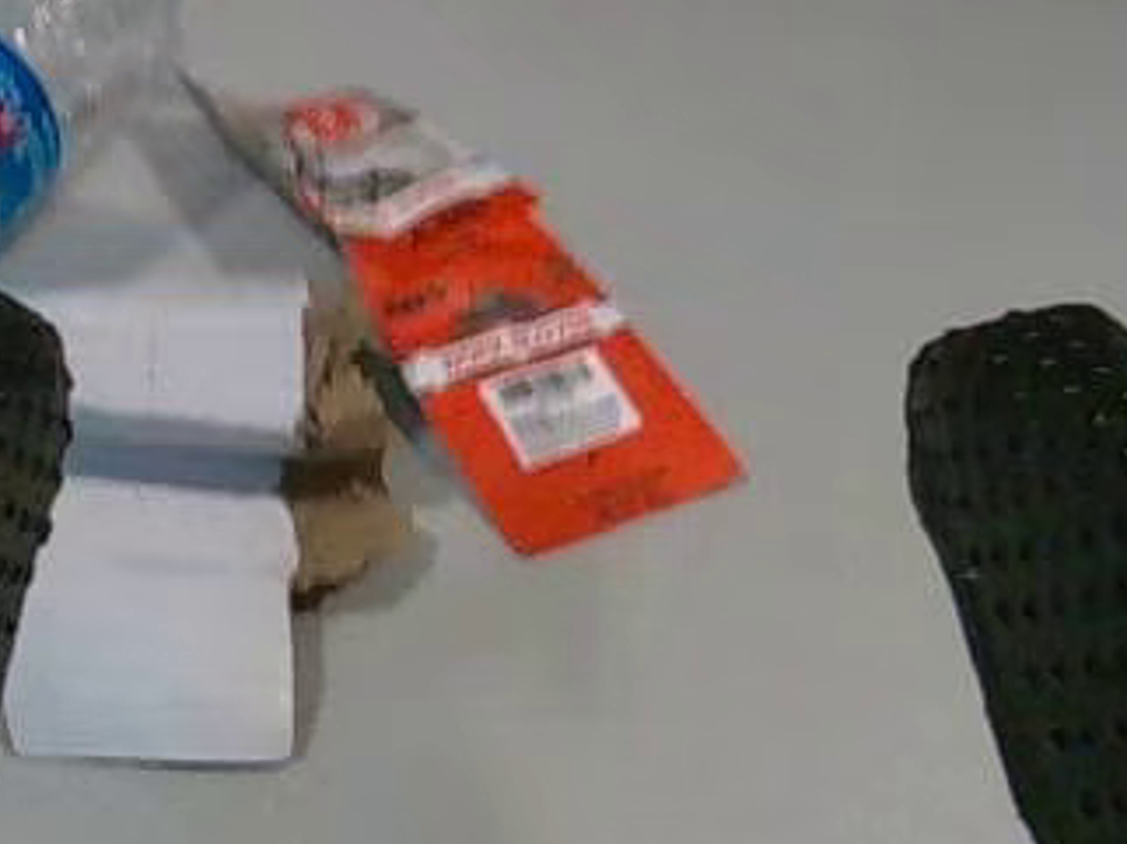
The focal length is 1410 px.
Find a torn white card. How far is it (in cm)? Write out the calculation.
Position in the image: (155, 628)
Edges: (149, 758), (154, 488)
Apparent size = sqrt((154 - 149)^2 + (758 - 488)^2) = 270 px
Actual size ≈ 4.4 cm
Distance from the camera = focal length * actual size / apparent size = 1410 * 4.4 / 270 = 23.0 cm
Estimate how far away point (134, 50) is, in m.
0.32
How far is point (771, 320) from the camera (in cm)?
32.5
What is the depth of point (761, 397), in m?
0.30
